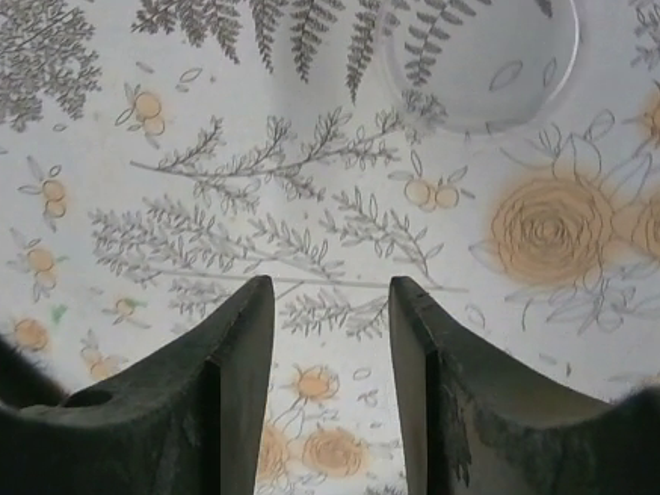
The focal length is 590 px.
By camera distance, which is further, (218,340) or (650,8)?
(650,8)

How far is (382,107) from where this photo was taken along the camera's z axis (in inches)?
7.90

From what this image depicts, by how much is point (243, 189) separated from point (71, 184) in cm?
7.5

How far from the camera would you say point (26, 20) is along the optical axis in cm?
21.5

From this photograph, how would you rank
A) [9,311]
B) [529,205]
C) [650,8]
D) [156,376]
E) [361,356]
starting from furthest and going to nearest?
[9,311] → [361,356] → [529,205] → [650,8] → [156,376]

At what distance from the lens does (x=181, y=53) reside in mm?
208

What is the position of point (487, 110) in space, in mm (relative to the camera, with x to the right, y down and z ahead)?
(52, -45, 194)

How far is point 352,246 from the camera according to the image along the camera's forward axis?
22.6cm

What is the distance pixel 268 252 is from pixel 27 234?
110mm

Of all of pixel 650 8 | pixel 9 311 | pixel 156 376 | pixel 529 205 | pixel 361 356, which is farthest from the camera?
pixel 9 311

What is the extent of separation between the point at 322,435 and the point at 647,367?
0.14 m

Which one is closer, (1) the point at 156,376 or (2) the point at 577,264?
(1) the point at 156,376

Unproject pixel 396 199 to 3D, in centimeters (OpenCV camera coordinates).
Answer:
(2.4, -1.7, 21.4)

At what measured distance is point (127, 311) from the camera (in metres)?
0.26

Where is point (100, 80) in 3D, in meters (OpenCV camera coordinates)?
(-0.086, -0.063, 0.219)

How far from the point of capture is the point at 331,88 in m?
0.20

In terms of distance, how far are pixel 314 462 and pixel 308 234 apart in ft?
0.38

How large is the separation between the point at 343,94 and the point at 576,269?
0.339 ft

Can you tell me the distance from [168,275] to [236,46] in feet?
0.33

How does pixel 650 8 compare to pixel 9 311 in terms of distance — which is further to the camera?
pixel 9 311

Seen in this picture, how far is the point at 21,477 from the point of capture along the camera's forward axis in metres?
0.04

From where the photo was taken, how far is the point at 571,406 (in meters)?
0.07

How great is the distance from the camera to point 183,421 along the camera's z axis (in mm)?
70
